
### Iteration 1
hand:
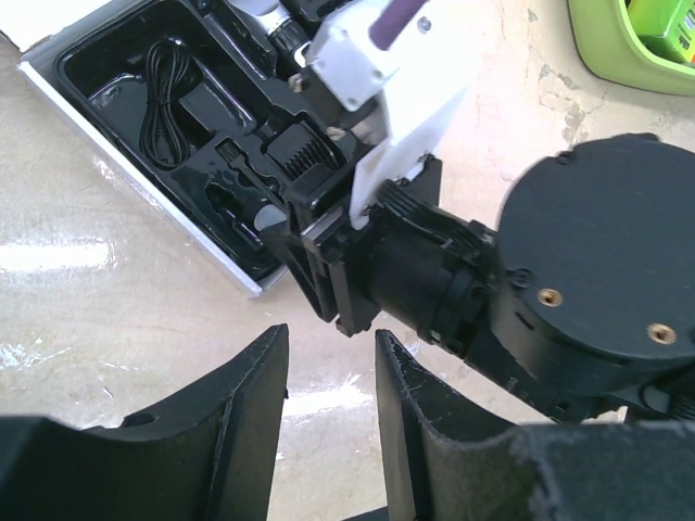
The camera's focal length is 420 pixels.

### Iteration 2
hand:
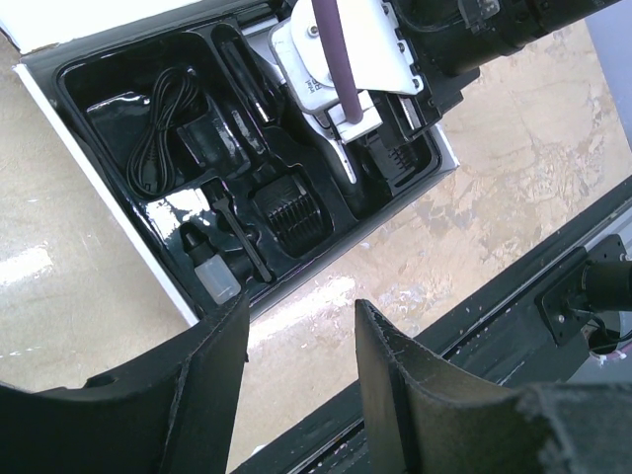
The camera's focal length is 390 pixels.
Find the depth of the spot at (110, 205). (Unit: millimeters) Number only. 233
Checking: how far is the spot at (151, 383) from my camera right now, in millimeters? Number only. 68
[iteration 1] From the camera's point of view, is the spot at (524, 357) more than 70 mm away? yes
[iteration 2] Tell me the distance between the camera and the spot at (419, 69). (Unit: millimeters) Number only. 206
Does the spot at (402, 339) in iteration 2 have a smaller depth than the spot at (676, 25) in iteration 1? yes
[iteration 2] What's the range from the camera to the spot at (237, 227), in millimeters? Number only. 274
